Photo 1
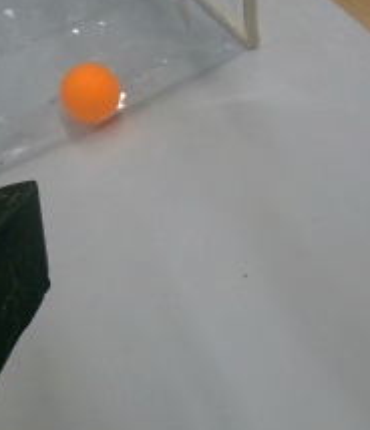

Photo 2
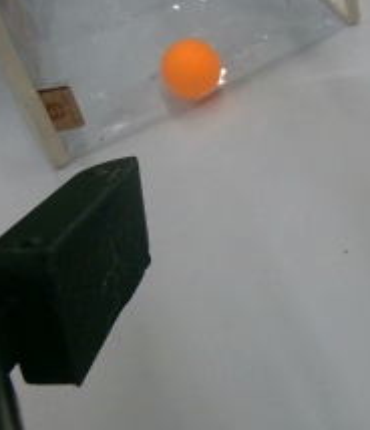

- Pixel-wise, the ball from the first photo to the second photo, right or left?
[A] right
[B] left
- [A]
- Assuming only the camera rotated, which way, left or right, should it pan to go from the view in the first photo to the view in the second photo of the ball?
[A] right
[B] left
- [B]
